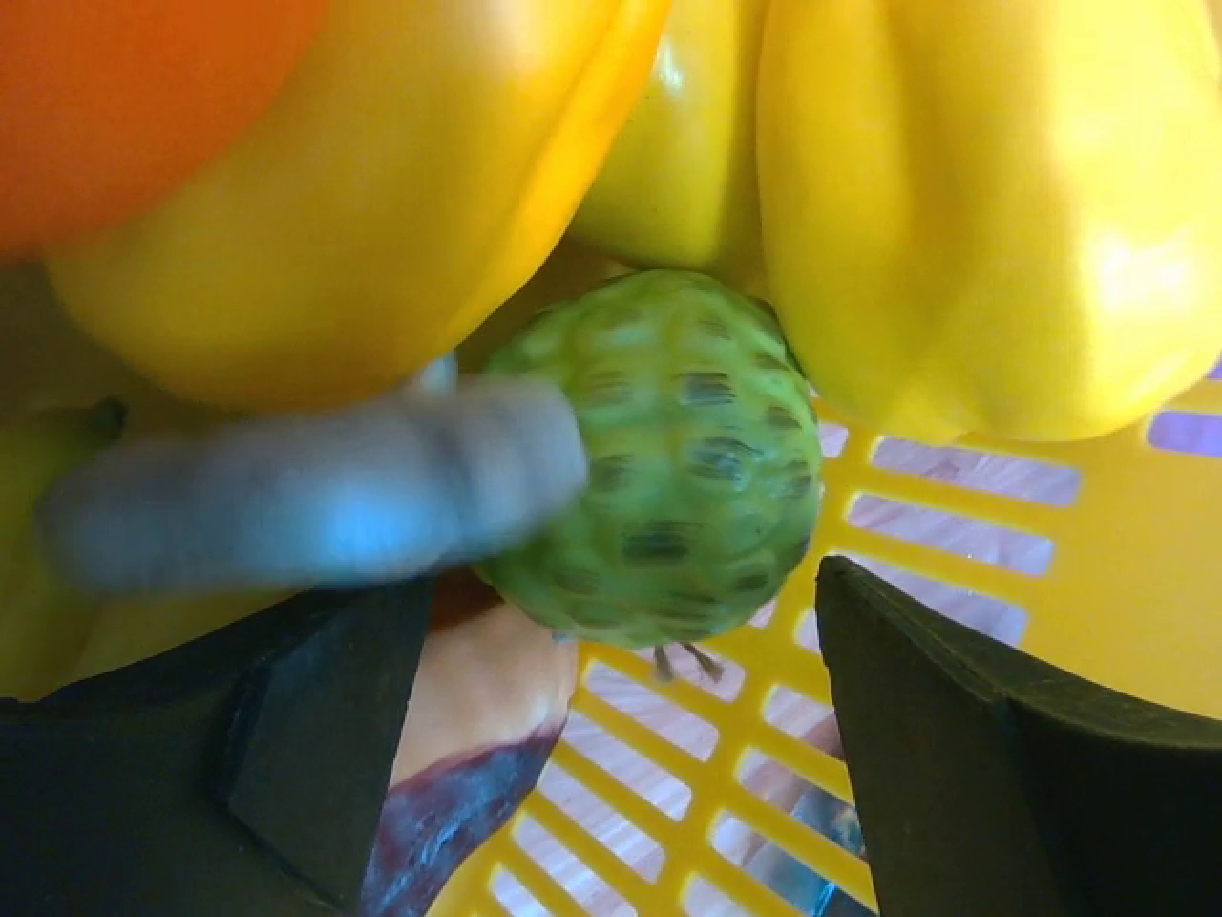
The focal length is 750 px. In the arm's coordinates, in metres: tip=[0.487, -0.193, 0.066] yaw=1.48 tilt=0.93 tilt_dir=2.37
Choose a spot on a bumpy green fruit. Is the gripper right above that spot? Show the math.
Bumpy green fruit: at (690, 526)
Spot straight below the gripper: (618, 558)
Gap right in the picture ≈ -0.008 m, ignoring height (the point only appears right of the landing spot because of the viewpoint)
Gap up in the picture ≈ 0.014 m
Picture right, in the arm's axes = (cos(yaw), sin(yaw)) = (cos(1.48), sin(1.48)) = (0.091, 0.996)
Picture up, in the arm's axes = (-sin(yaw), cos(yaw)) = (-0.996, 0.091)
Move = gap right · picture right + gap up · picture up = -0.008 · (0.091, 0.996) + 0.014 · (-0.996, 0.091) = (-0.015, -0.007) m
Goal = tip + move = (0.487, -0.193) + (-0.015, -0.007) = (0.472, -0.200) m
Distance to move = √((-0.015)² + (-0.007)²) = 0.017 m
Lined up (within 0.02 m)? 0.017 < 0.02, so yes
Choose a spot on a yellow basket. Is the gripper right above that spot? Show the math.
Yellow basket: at (646, 835)
Spot straight below the gripper: (618, 558)
Gap right in the picture ≈ 0.011 m
Gap up in the picture ≈ -0.070 m
Picture right, in the arm's axes = (cos(yaw), sin(yaw)) = (cos(1.48), sin(1.48)) = (0.091, 0.996)
Picture up, in the arm's axes = (-sin(yaw), cos(yaw)) = (-0.996, 0.091)
Move = gap right · picture right + gap up · picture up = 0.011 · (0.091, 0.996) + (-0.070) · (-0.996, 0.091) = (0.071, 0.005) m
Goal = tip + move = (0.487, -0.193) + (0.071, 0.005) = (0.558, -0.188) m
Distance to move = √(0.071² + 0.005²) = 0.071 m
Lined up (within 0.02 m)? 0.071 ≥ 0.02, so no
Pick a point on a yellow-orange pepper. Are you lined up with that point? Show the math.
Yellow-orange pepper: at (426, 153)
Spot straight below the gripper: (618, 558)
Gap right in the picture ≈ -0.056 m
Gap up in the picture ≈ 0.063 m
Picture right, in the arm's axes = (cos(yaw), sin(yaw)) = (cos(1.48), sin(1.48)) = (0.091, 0.996)
Picture up, in the arm's axes = (-sin(yaw), cos(yaw)) = (-0.996, 0.091)
Move = gap right · picture right + gap up · picture up = -0.056 · (0.091, 0.996) + 0.063 · (-0.996, 0.091) = (-0.068, -0.050) m
Goal = tip + move = (0.487, -0.193) + (-0.068, -0.050) = (0.419, -0.243) m
Distance to move = √((-0.068)² + (-0.050)²) = 0.084 m
Lined up (within 0.02 m)? 0.084 ≥ 0.02, so no
